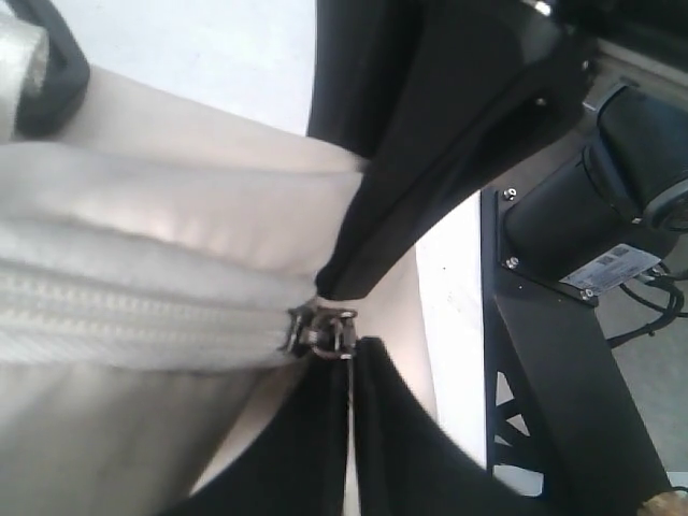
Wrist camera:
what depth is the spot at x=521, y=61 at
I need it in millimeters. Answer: approx. 92 mm
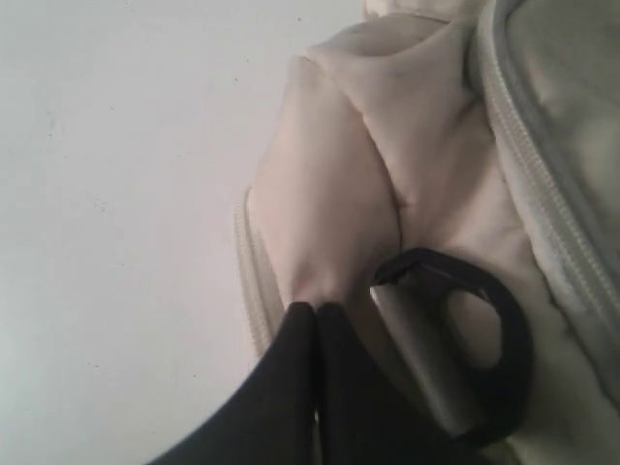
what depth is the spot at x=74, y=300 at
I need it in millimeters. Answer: approx. 353 mm
